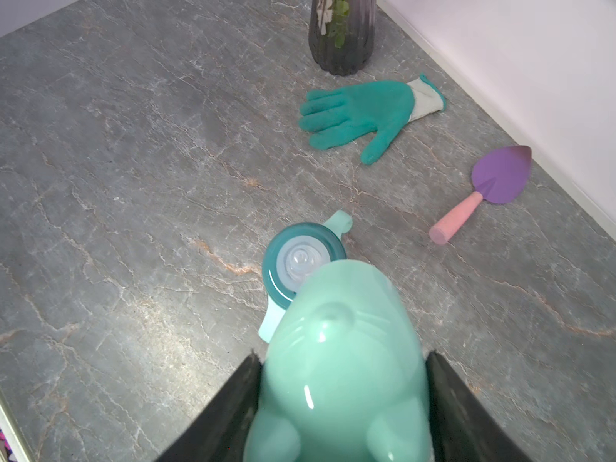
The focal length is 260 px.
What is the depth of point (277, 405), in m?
0.078
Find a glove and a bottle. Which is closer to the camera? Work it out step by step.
Glove: pixel (344, 112), depth ≈ 38.2 cm
Bottle: pixel (342, 20), depth ≈ 34.6 cm
Compare the depths: 34.6 < 38.2
Closer: bottle
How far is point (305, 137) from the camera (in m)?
0.387
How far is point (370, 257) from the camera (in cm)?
35.0
